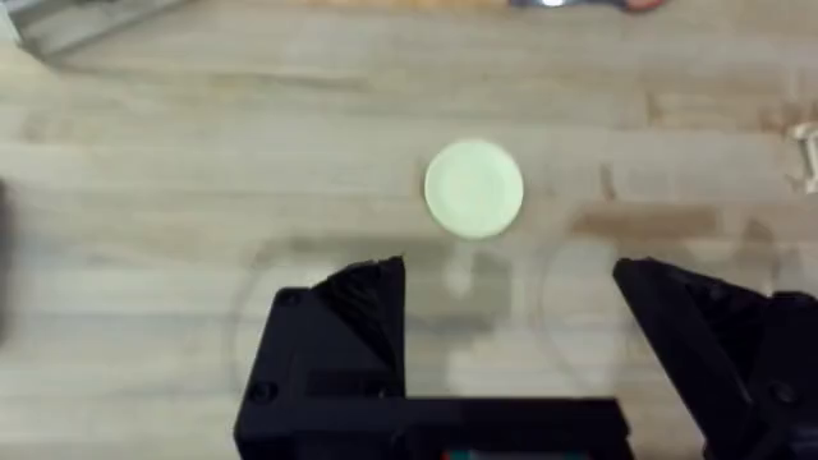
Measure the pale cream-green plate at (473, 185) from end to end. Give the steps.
Actual size ≈ 11.6 cm
Endpoints: (474, 139), (474, 238)
Apparent size = 238 - 139 = 99 px
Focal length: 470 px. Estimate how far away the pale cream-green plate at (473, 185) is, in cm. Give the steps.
Distance = focal length * actual size / apparent size = 470 * 11.6 / 99 = 55.1 cm
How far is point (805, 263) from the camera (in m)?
0.573
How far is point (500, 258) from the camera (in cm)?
54.1
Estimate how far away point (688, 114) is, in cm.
57.5
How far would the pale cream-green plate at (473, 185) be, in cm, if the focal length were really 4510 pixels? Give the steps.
Distance = focal length * actual size / apparent size = 4510 * 11.6 / 99 = 528.4 cm
